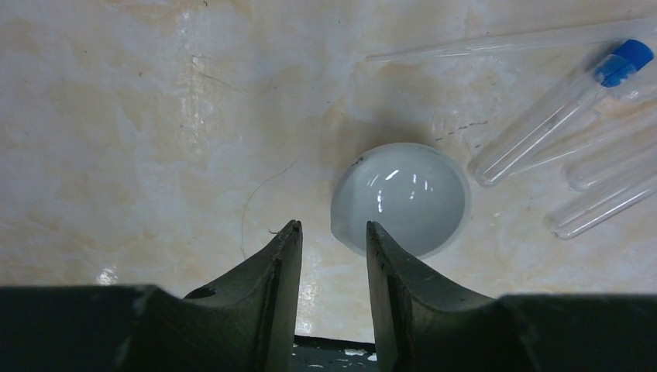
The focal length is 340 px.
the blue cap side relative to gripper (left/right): right
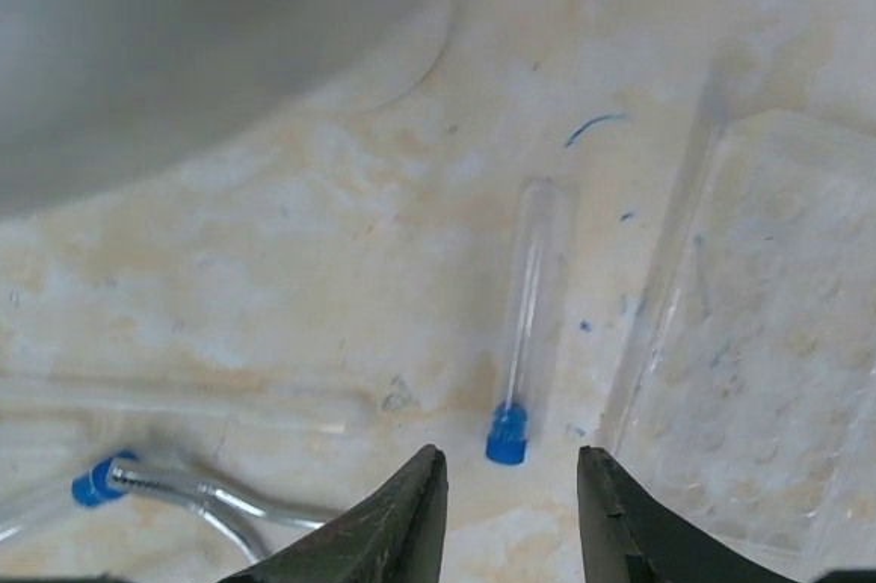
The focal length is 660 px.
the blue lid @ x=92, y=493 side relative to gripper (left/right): left
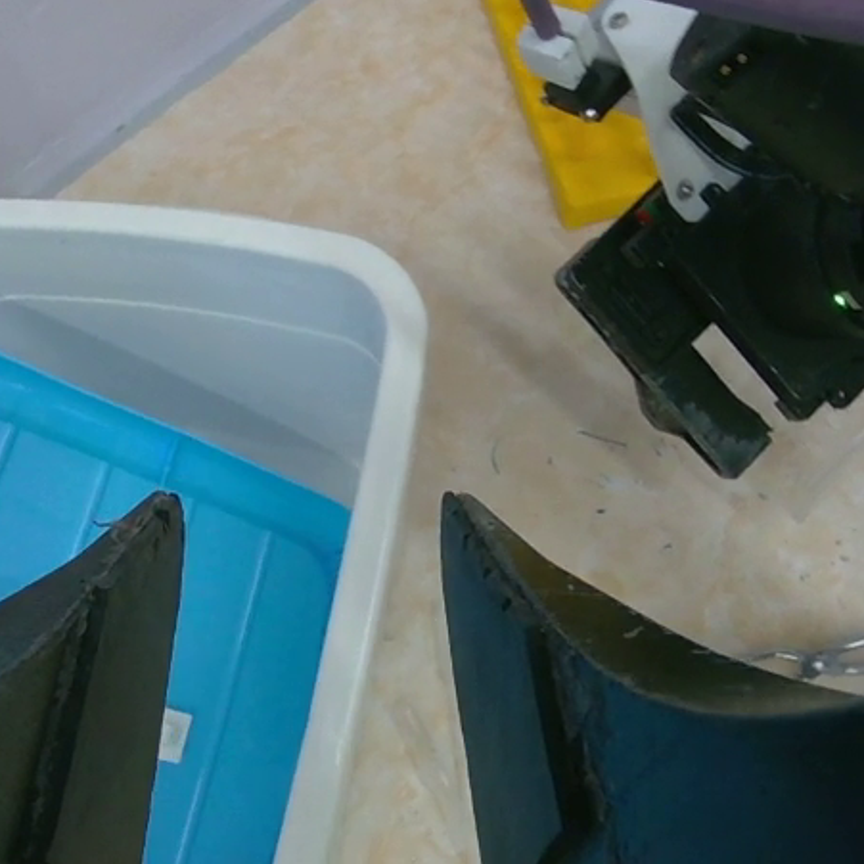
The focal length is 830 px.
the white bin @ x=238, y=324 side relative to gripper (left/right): left
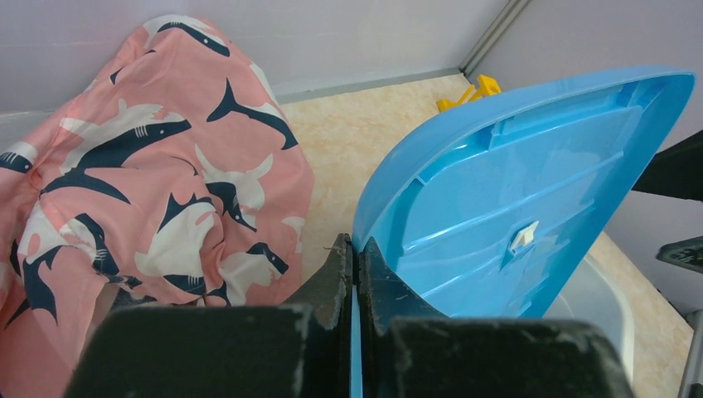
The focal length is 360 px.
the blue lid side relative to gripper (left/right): right
